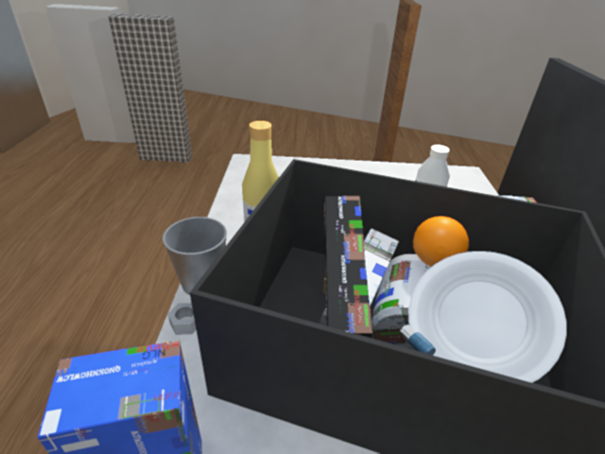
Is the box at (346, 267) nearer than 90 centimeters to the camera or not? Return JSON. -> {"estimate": true}
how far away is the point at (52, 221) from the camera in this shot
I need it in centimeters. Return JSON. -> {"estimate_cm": 204.9}
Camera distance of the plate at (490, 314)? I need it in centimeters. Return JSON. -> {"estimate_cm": 43.9}
